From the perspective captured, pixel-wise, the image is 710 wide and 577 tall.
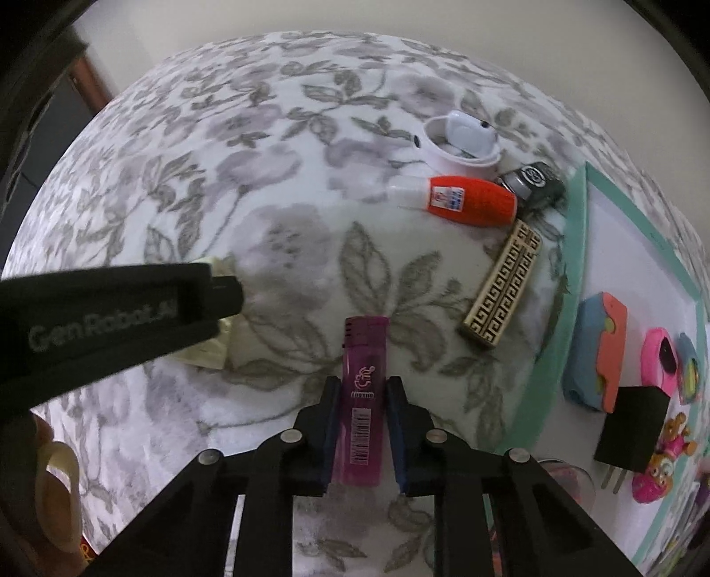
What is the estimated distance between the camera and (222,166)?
6.62 inches

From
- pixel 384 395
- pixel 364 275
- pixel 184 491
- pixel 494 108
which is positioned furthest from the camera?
pixel 494 108

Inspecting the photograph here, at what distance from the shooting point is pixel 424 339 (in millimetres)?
134

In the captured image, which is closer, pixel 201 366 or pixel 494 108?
pixel 201 366

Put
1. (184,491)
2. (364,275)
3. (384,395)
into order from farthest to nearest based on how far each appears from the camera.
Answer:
1. (364,275)
2. (384,395)
3. (184,491)

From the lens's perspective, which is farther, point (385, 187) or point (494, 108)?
point (494, 108)

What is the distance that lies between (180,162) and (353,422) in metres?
0.243

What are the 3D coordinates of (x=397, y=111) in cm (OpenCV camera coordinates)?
(3.2, -16.8, 18.2)

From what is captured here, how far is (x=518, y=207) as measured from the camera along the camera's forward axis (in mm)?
140

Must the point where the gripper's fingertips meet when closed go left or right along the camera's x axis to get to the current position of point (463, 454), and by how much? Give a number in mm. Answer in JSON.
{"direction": "right", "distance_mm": 30}

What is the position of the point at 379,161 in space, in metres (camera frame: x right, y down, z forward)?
(0.013, -0.102, 0.164)

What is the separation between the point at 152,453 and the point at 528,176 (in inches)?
11.42

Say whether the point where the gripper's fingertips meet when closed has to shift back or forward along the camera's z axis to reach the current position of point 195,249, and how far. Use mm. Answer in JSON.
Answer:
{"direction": "forward", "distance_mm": 20}

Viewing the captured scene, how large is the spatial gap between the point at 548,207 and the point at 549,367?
0.409 ft

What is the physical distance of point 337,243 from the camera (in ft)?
0.486

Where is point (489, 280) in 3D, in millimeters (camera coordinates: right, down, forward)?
(65, -16, 126)

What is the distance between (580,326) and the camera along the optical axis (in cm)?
12.1

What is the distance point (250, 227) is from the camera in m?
0.152

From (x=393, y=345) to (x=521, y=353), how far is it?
73 millimetres

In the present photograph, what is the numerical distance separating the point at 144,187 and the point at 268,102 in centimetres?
13.8

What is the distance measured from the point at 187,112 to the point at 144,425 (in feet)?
1.032

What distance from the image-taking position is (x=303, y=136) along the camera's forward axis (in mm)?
173

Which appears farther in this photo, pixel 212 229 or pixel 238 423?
pixel 212 229

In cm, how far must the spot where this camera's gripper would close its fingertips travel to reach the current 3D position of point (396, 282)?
5.7

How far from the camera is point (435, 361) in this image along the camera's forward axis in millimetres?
131

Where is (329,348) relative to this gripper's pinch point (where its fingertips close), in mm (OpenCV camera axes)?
(-16, -19, 4)

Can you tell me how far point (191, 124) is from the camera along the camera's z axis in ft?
0.622
